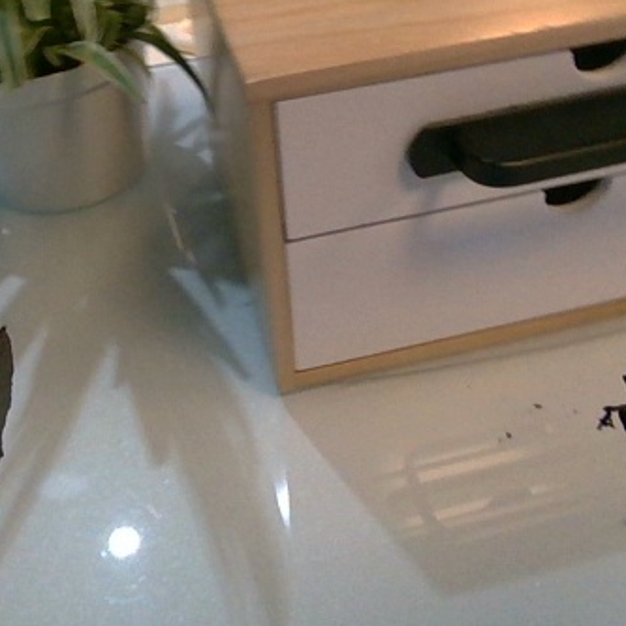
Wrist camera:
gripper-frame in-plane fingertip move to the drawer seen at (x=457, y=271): right by 11cm / down by 17cm
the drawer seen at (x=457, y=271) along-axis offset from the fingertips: 26cm
